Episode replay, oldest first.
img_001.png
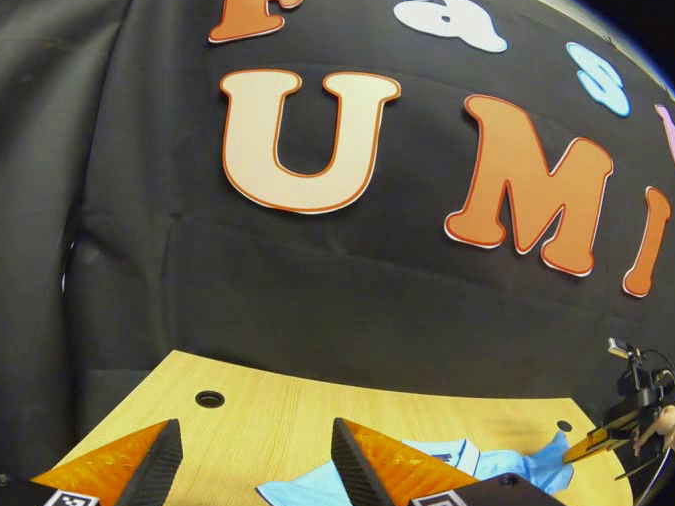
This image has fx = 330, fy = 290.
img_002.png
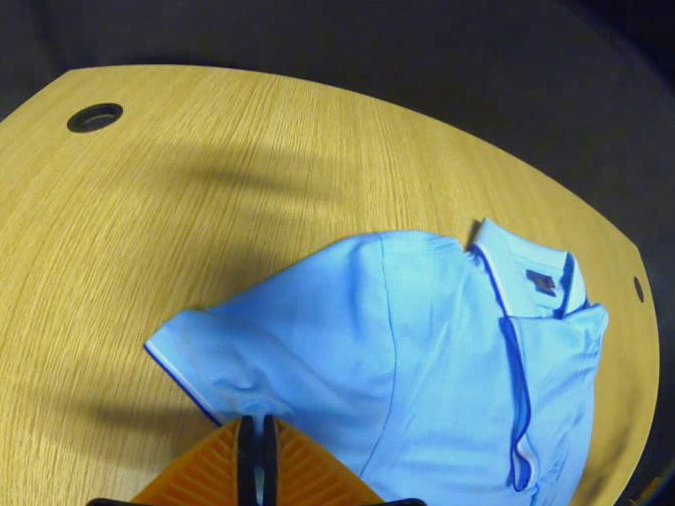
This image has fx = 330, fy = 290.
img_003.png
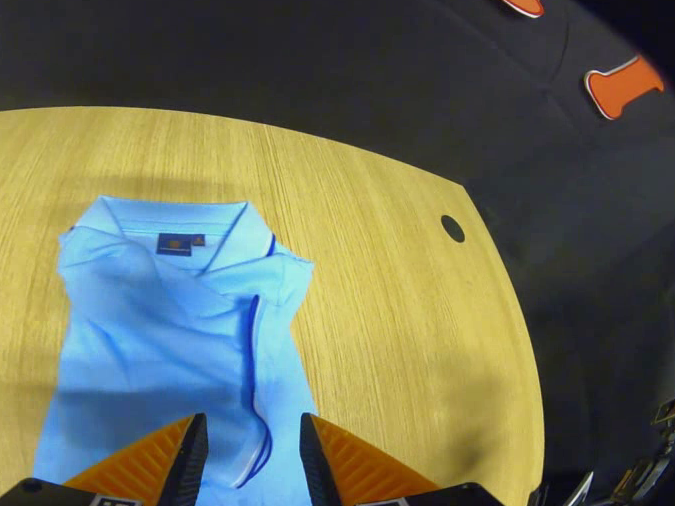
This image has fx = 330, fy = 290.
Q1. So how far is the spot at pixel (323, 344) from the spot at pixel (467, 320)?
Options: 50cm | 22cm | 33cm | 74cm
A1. 22cm

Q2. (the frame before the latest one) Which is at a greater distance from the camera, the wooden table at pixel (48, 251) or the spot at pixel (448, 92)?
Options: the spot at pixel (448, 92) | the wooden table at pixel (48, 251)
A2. the spot at pixel (448, 92)

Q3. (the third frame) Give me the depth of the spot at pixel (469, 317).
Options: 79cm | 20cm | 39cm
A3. 39cm

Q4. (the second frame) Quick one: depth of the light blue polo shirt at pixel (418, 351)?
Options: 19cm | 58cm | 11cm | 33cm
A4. 19cm

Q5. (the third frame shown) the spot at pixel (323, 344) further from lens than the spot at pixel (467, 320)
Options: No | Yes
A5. No

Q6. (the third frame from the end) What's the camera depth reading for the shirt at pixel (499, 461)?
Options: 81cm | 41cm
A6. 41cm

